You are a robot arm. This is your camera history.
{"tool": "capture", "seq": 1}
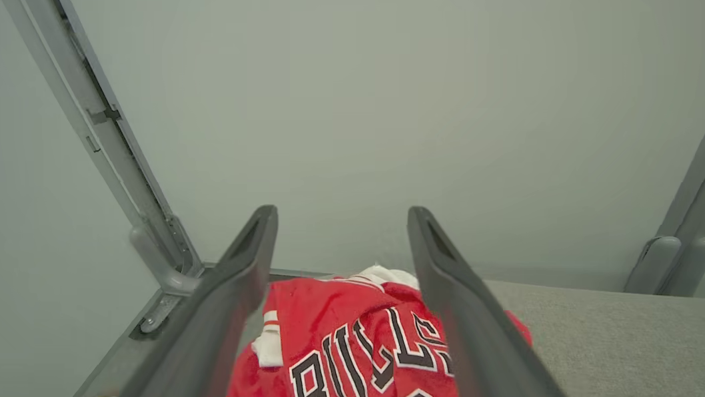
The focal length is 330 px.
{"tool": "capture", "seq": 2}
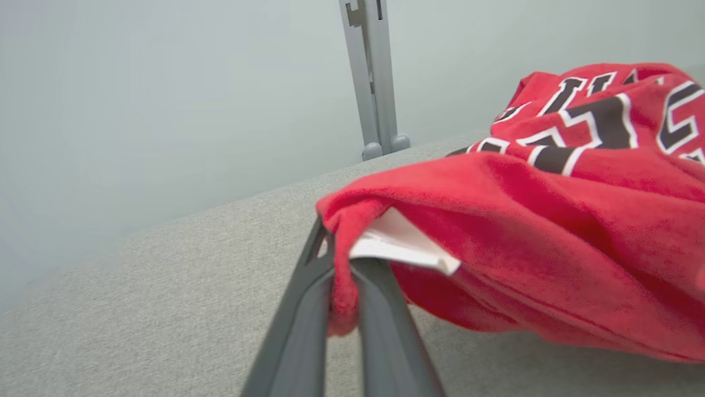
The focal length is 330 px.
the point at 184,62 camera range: 50.5 centimetres
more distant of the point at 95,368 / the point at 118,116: The point at 118,116
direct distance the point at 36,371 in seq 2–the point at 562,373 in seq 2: 34.7 centimetres
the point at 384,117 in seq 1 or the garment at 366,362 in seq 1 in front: The garment at 366,362 in seq 1
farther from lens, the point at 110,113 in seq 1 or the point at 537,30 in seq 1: The point at 110,113 in seq 1
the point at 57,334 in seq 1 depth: 53.8 centimetres
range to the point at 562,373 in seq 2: 16.6 centimetres
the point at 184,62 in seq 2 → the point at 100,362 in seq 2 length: 45.6 centimetres
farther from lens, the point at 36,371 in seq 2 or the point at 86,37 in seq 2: The point at 86,37 in seq 2
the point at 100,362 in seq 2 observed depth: 21.2 centimetres
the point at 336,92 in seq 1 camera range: 51.8 centimetres
